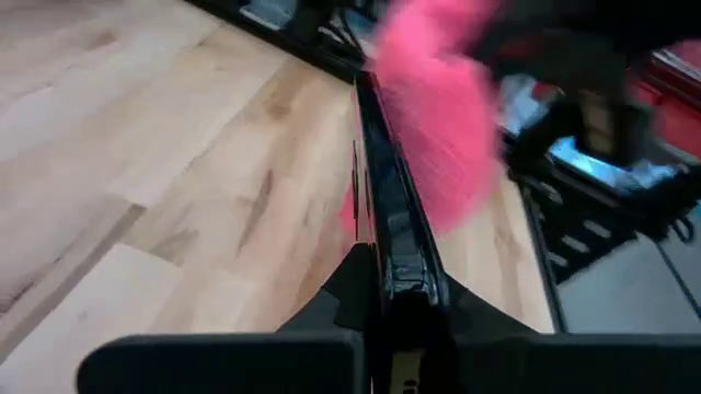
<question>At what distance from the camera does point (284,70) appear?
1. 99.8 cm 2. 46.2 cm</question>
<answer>2</answer>
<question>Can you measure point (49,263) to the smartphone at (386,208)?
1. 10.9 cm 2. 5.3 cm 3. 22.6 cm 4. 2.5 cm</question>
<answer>3</answer>
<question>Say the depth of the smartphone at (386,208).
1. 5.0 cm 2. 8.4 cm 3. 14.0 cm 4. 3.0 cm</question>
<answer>2</answer>
